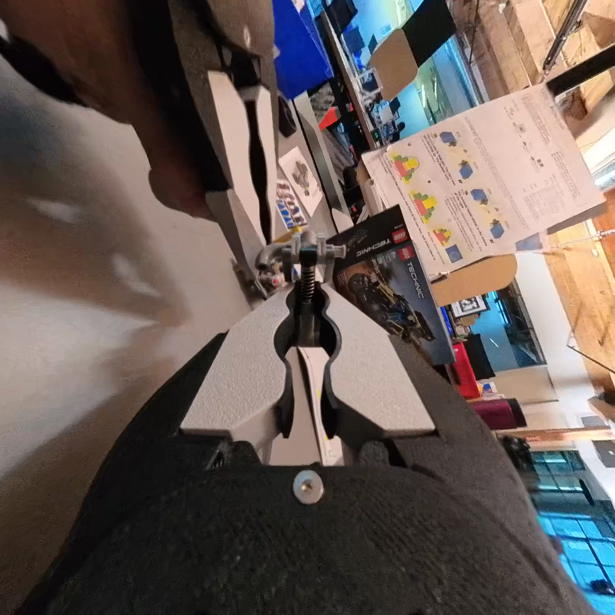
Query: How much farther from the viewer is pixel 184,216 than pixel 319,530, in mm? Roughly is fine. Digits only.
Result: 169
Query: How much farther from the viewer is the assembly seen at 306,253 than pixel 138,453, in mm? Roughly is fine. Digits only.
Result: 60
